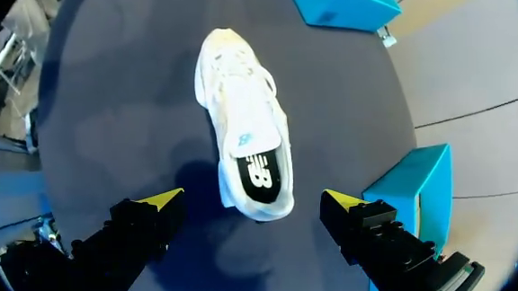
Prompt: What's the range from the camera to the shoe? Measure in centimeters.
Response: 20.9 centimeters.

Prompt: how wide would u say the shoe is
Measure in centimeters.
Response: 8.6 centimeters.

